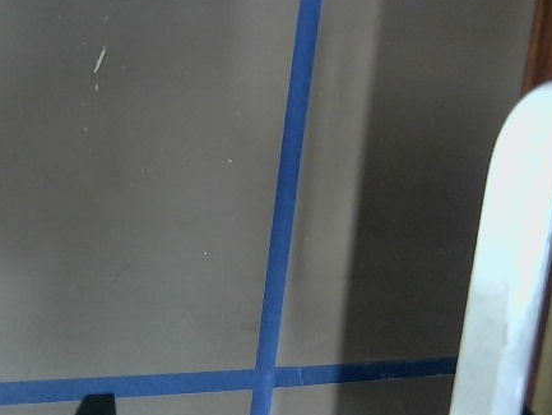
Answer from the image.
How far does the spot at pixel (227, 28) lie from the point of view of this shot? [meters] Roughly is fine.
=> 0.24 m.
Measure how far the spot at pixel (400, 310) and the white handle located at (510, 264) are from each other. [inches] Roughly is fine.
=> It comes to 8 in.
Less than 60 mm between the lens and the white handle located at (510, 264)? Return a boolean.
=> false
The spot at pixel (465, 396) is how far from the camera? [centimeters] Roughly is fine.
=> That's 14 cm.
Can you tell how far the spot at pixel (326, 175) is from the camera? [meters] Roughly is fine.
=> I'd say 0.28 m.
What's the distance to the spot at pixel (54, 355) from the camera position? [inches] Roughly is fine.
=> I'd say 10 in.
